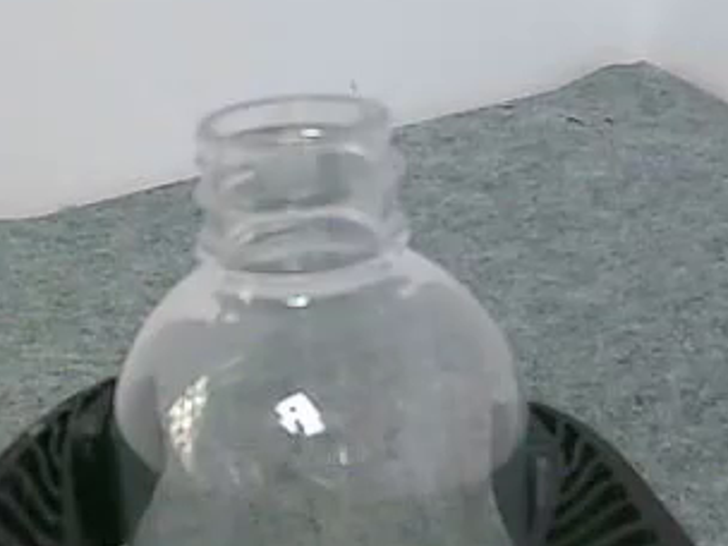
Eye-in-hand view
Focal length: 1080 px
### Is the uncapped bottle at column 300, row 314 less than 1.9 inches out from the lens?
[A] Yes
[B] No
B

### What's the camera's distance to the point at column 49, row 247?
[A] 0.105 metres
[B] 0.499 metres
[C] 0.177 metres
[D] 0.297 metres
B

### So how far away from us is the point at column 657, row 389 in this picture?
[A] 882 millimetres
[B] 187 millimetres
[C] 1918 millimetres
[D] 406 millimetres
D

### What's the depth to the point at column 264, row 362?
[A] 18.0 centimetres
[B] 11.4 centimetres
B

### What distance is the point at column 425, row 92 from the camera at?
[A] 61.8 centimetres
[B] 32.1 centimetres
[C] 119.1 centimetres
A

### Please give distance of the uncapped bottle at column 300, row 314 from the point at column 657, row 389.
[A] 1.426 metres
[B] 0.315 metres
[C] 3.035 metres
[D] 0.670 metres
B

